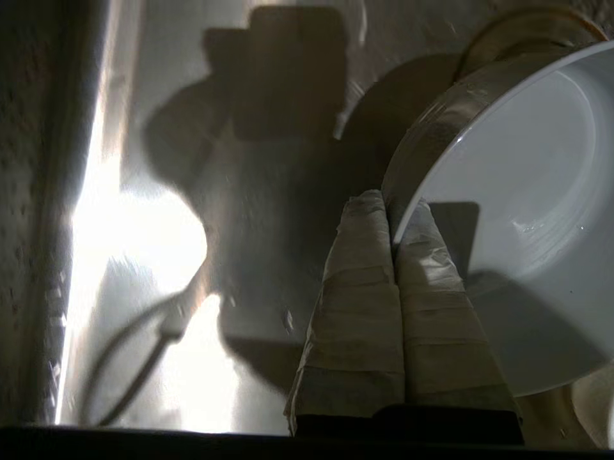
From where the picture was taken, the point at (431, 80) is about 9.0 inches away.
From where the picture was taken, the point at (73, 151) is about 8.6 inches away.
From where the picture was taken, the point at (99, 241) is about 8.9 inches away.
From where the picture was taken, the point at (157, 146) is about 8.7 inches away.
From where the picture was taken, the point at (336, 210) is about 9.4 inches away.
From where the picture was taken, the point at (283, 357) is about 9.7 inches away.
